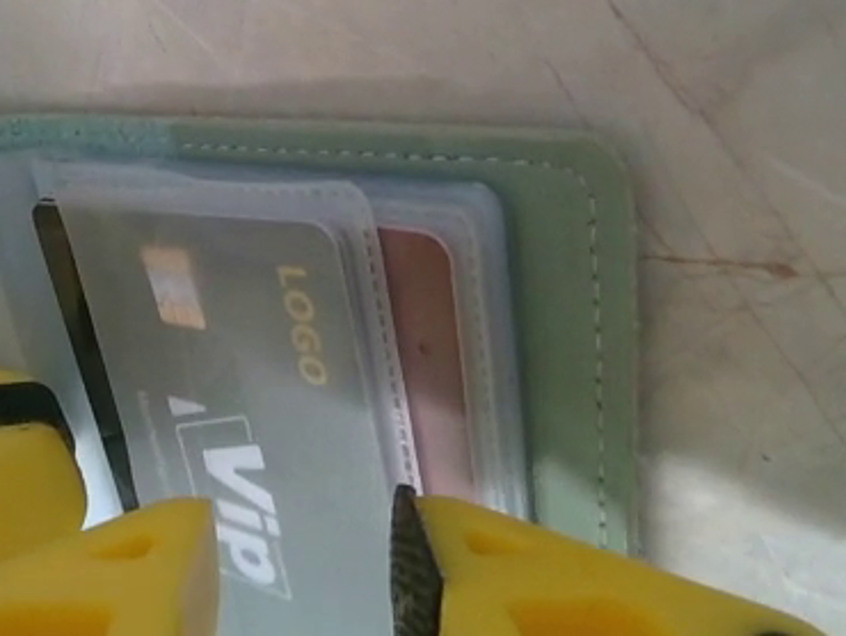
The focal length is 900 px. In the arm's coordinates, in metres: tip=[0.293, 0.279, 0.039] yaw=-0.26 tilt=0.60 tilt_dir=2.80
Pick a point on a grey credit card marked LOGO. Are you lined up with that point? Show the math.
Grey credit card marked LOGO: pixel (220, 451)
Where the gripper would land if lowered vertically: (383, 458)
Gap right in the picture ≈ -0.025 m
Gap up in the picture ≈ -0.011 m
Picture right, in the arm's axes = (cos(yaw), sin(yaw)) = (cos(-0.26), sin(-0.26)) = (0.966, -0.257)
Picture up, in the arm's axes = (-sin(yaw), cos(yaw)) = (0.257, 0.966)
Move = gap right * picture right + gap up * picture up = -0.025 * (0.966, -0.257) + (-0.011) * (0.257, 0.966) = (-0.027, -0.004) m
Goal = tip + move = (0.293, 0.279) + (-0.027, -0.004) = (0.266, 0.275) m
Length of the move = sqrt((-0.027)^2 + (-0.004)^2) = 0.027 m
Lined up (within 0.02 m)? 0.027 >= 0.02, so no
